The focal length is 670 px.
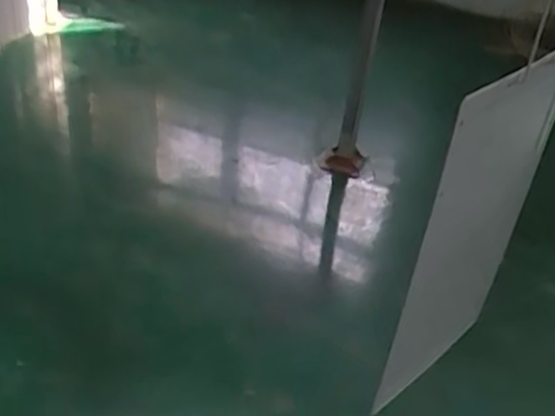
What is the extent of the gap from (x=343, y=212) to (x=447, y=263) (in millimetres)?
1725

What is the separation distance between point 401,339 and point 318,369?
3.440 feet

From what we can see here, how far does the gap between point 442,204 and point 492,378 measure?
1.645 meters

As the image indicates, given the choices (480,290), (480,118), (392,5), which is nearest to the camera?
(480,118)

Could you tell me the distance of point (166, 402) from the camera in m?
2.002

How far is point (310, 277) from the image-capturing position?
216.6cm

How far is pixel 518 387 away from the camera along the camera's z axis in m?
2.275

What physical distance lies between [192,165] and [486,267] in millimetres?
1900

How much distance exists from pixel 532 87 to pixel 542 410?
5.804 ft

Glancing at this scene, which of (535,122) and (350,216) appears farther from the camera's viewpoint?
(350,216)

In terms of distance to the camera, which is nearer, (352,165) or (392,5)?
(392,5)

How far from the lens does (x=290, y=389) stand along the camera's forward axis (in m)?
1.957

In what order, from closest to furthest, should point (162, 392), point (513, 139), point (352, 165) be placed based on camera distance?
point (513, 139) → point (162, 392) → point (352, 165)

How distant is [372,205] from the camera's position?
265.7cm

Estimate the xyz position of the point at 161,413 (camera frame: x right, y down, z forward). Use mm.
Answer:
(-348, 614, 2010)

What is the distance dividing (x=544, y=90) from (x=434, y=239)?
0.781 ft

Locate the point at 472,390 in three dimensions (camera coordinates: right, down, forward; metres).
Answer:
(0.652, 0.610, 2.250)

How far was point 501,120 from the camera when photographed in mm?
813

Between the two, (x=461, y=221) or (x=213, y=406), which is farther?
(x=213, y=406)

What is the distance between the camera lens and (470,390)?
2.250 metres

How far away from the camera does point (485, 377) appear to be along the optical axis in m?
2.263

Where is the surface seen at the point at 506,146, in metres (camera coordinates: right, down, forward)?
(0.292, -0.078, 0.858)

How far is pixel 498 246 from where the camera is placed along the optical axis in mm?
1012
